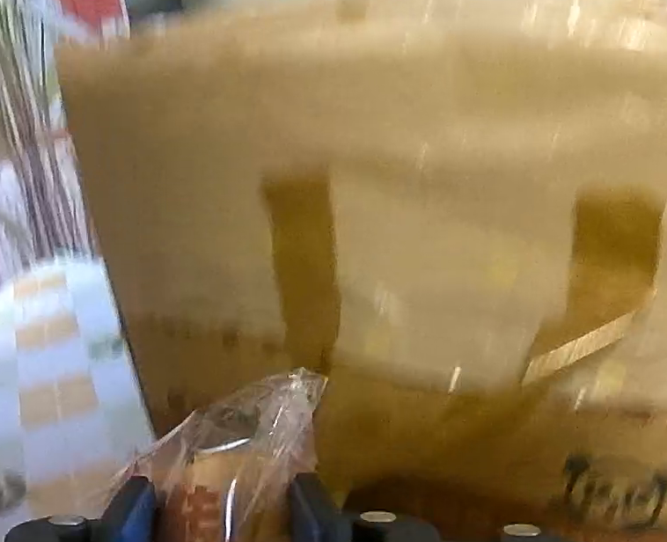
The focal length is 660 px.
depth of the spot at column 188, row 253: 27.0 centimetres.
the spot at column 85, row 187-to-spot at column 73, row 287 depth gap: 30.4 centimetres.
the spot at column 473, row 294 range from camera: 21.8 centimetres.
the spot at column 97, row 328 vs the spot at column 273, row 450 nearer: The spot at column 273, row 450.
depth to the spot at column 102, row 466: 34.7 centimetres.
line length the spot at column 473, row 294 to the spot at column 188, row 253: 12.0 centimetres.
